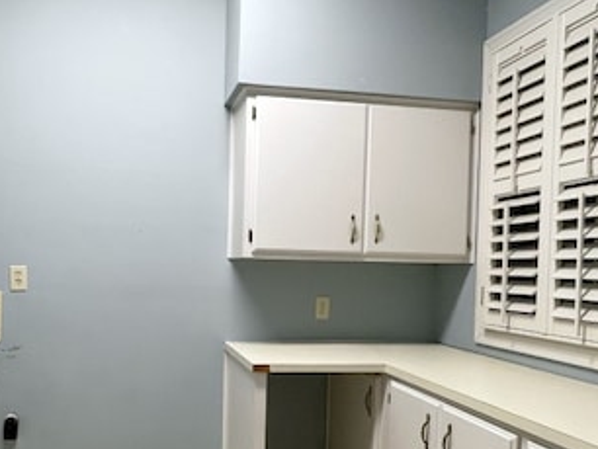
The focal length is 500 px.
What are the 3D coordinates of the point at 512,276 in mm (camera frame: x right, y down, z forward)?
(879, 242, 2335)

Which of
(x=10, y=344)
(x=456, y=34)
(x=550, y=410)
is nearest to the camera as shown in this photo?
(x=550, y=410)

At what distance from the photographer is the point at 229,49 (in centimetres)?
252

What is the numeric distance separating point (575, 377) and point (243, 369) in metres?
1.25

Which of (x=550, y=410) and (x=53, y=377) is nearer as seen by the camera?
(x=550, y=410)

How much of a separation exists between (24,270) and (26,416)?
2.32 ft

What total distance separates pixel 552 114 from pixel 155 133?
1.68 metres

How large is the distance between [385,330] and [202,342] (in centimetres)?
100

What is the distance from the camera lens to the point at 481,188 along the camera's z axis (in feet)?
8.60

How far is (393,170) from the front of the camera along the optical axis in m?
2.54

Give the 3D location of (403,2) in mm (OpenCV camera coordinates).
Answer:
(438, -996, 2558)

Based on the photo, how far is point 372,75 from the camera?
97.4 inches

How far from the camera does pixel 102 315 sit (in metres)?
2.29

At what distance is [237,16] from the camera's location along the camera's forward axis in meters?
2.36

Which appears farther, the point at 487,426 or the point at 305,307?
the point at 305,307

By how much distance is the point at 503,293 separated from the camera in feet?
7.76

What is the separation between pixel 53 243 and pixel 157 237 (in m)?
0.50

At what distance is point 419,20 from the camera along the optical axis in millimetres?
2578

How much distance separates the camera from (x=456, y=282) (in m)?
2.72

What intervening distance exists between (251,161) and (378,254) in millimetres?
751

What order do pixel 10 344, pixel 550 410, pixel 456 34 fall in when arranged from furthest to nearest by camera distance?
pixel 456 34 > pixel 10 344 > pixel 550 410

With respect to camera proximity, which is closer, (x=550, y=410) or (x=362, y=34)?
(x=550, y=410)

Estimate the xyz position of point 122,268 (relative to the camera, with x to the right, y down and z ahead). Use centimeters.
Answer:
(-88, 22, 234)
